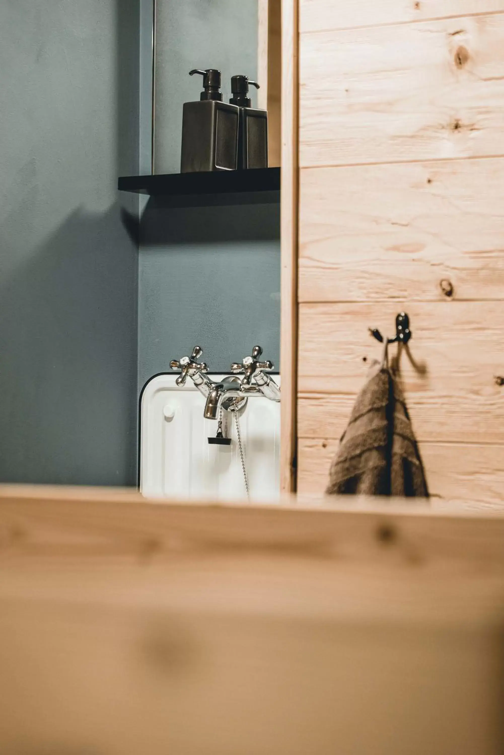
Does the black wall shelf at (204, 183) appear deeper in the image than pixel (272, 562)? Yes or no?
Yes
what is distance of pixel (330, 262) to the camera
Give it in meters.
Approx. 1.72 meters
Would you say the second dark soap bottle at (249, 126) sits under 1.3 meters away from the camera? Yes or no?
No
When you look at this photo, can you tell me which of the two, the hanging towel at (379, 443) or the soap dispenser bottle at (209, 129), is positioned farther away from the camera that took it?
The soap dispenser bottle
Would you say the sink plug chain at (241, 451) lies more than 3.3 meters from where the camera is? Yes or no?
No
